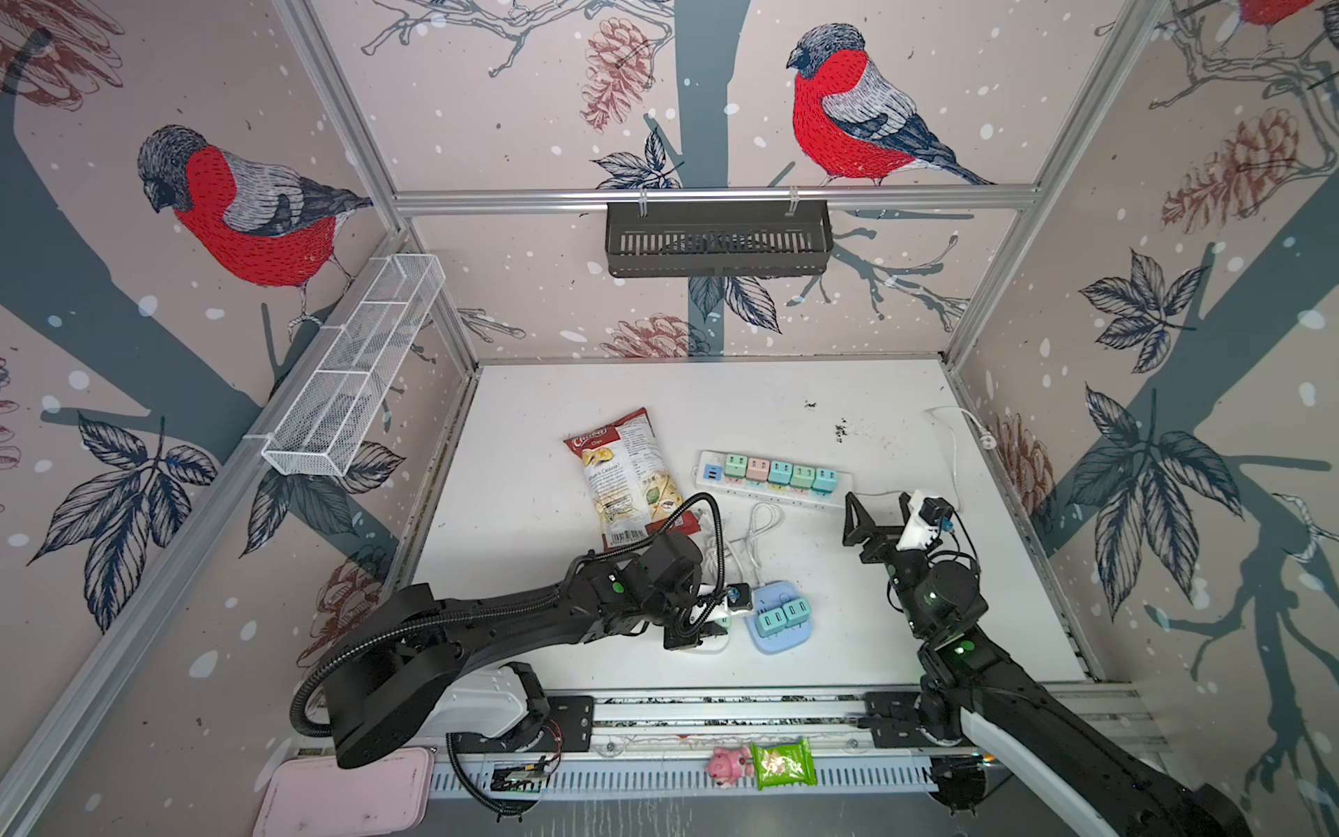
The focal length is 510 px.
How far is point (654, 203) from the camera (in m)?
0.949
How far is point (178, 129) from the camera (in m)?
0.581
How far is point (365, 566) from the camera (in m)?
0.891
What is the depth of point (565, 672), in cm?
81.0
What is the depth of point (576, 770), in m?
0.720
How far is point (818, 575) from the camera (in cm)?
89.5
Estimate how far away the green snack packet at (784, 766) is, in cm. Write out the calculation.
Physical size ≈ 9.0 cm
Endpoints: (753, 769), (815, 762)
Size in the image = √((815 − 753)² + (769 − 762)²) = 62 px
Distance = focal length × physical size / size in the image = 510 × 9.0 / 62 = 74.0 cm
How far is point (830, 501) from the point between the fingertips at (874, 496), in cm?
15.6
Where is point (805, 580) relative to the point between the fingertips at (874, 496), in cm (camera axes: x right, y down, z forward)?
-9.0, 16.3, 8.3
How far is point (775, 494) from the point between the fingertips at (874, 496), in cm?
21.0
